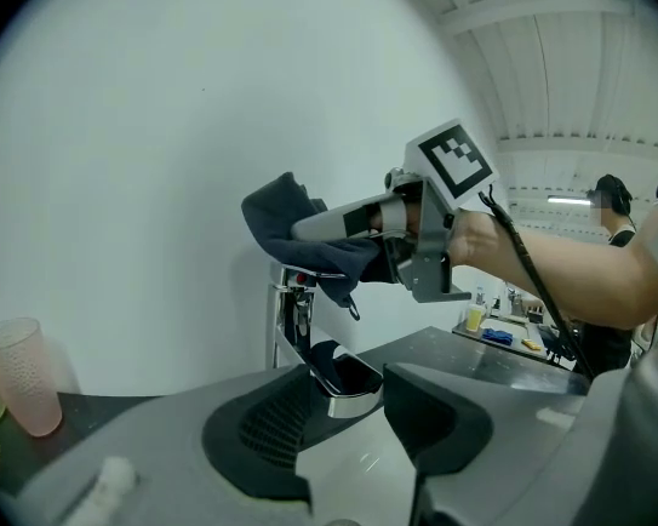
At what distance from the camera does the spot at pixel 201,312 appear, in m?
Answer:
0.189 m
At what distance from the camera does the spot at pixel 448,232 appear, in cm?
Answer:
13.0 cm
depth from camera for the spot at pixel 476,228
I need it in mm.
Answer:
145 mm
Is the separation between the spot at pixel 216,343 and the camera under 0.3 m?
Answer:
Yes
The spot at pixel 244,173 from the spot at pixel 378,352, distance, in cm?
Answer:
39.5 cm
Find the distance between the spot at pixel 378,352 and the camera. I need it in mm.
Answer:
354 mm
